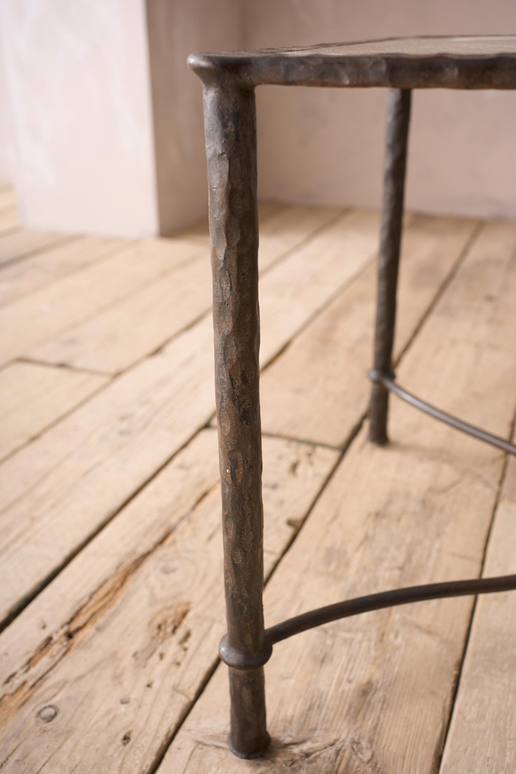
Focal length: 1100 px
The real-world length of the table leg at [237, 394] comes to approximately 40.0 centimetres.
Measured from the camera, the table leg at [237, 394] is 65.7 centimetres away.
